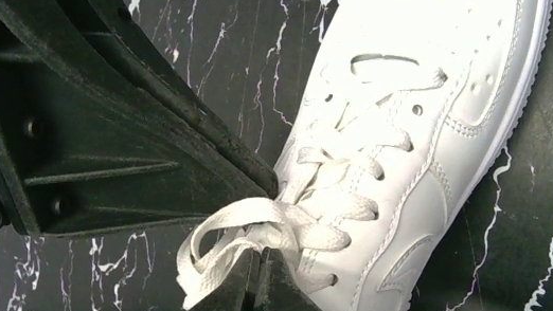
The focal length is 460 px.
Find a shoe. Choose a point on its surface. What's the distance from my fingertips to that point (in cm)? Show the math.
Where the fingertips would meet: at (260, 259), depth ≈ 14.9 cm
Shoe: at (416, 93), depth ≈ 15.7 cm
Forward = object depth - fingertip depth = 15.7 - 14.9 = 0.8 cm
Right of the fingertips ≈ 5.3 cm
Down from the fingertips ≈ -5.6 cm
Straight-line distance = √(forward² + right² + down²) = √(0.8² + 5.3² + (-5.6)²) = 7.8 cm
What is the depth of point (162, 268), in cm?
34.2
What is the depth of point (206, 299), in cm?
9.9
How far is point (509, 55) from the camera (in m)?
0.16
